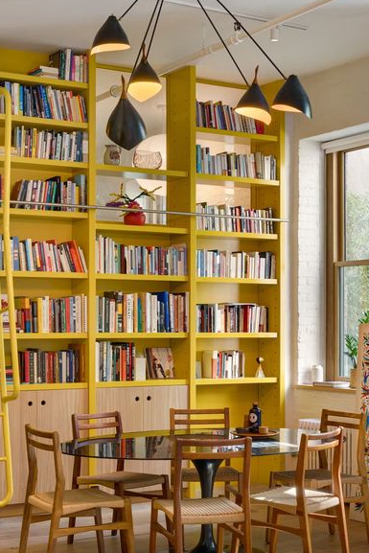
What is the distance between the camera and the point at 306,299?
808 centimetres

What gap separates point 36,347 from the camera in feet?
24.0

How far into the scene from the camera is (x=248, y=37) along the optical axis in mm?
6824

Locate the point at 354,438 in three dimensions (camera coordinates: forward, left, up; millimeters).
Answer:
(7062, -1319, -1259)

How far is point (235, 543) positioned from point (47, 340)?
2.70m

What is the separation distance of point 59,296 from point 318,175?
2586 millimetres

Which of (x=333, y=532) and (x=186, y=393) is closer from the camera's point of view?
(x=333, y=532)

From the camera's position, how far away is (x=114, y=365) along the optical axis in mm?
7340

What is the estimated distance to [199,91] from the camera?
8.12m

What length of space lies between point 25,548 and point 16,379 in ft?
4.78

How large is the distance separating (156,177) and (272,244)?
1316 millimetres

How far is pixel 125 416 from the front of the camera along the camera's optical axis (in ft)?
23.9

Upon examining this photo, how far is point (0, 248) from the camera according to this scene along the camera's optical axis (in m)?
6.80

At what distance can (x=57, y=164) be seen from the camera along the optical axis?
7038mm

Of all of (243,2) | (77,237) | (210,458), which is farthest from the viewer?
(77,237)

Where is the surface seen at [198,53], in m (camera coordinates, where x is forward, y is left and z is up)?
(6.99, -0.11, 1.71)

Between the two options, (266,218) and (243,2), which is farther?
(266,218)

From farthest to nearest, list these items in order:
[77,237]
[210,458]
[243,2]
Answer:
[77,237]
[243,2]
[210,458]

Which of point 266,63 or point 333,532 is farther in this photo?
point 266,63

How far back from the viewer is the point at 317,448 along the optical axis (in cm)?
510

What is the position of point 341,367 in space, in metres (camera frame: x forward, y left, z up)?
(8.02, -1.39, -0.80)

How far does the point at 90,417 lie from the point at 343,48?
11.4ft

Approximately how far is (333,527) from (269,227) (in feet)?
9.43
